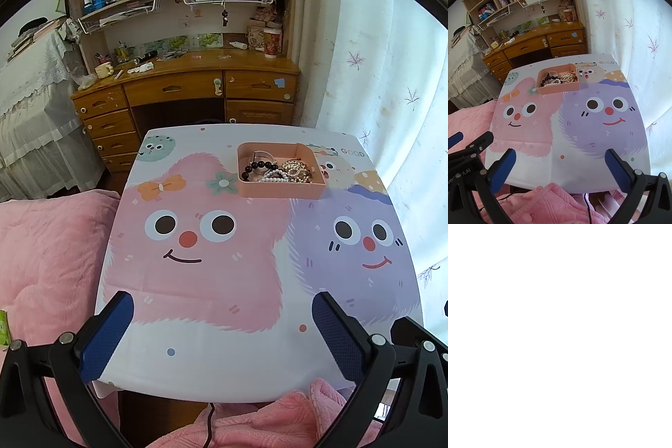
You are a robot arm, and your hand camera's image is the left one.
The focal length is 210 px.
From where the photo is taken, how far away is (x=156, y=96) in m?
0.877

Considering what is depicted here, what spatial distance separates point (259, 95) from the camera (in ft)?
2.836

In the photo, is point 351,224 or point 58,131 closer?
point 351,224

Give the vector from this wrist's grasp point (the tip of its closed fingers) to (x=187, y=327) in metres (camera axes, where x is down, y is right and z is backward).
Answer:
(0.124, -0.055, -0.177)

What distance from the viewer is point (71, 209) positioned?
59.7 centimetres

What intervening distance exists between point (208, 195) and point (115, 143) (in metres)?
1.021

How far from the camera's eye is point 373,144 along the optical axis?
0.471m

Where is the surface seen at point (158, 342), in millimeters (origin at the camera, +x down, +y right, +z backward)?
(191, -105, -292)

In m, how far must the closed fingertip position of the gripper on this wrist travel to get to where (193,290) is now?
0.226

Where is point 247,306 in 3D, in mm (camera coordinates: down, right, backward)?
(133, 39, -321)

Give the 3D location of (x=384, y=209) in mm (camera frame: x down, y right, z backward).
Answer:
(-42, 397, -411)

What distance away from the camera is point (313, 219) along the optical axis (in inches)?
15.83

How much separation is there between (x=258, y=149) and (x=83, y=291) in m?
0.615

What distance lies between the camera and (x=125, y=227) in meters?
0.407

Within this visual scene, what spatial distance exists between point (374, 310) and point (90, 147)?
5.265 ft

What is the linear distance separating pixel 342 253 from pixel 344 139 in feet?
1.312

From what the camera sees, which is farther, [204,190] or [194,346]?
[204,190]

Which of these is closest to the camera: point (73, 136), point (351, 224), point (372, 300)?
point (372, 300)

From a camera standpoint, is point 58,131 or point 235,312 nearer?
point 235,312

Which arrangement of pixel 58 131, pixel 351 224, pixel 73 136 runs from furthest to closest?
pixel 73 136 → pixel 58 131 → pixel 351 224

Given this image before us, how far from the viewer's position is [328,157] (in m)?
0.499

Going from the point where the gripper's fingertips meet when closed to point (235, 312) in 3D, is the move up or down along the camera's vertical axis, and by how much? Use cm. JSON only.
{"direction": "down", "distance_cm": 9.9}

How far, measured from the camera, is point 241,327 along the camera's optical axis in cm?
30.4

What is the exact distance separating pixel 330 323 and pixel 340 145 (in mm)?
601

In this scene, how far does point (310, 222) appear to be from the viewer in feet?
1.303

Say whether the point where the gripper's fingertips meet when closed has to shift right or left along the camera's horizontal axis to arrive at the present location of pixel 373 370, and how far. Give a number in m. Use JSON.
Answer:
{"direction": "right", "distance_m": 0.054}

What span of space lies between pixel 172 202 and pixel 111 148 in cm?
101.7
